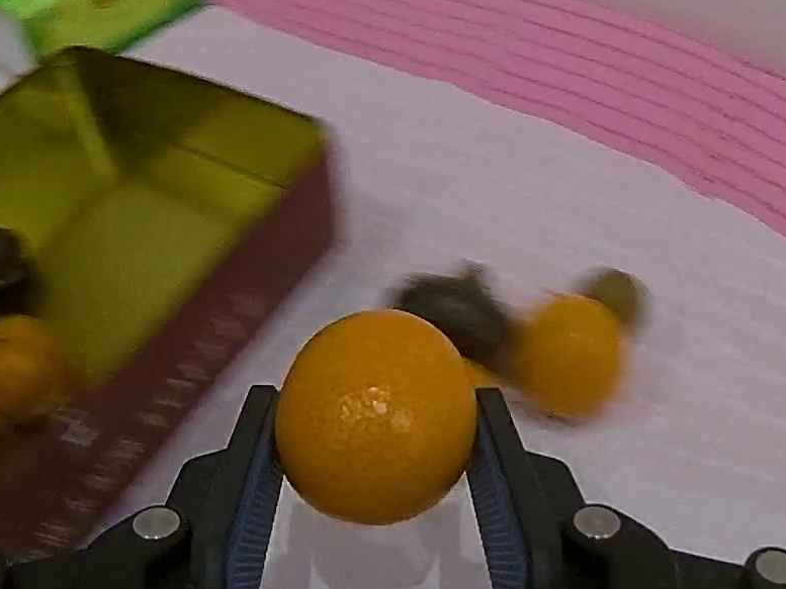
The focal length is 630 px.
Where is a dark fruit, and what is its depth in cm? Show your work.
Pixel: (458, 306)
Edges: (421, 275), (509, 340)
Span in pixels = √((509 - 421)² + (340 - 275)²) = 109 px
True span ≈ 3.5 cm
Distance from the camera = focal length × true span / span in pixels = 630 × 3.5 / 109 = 20.2 cm
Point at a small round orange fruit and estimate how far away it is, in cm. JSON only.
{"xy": [14, 370], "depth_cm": 18.3}
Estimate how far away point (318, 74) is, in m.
0.338
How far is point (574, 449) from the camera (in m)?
0.189
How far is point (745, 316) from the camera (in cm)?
21.8
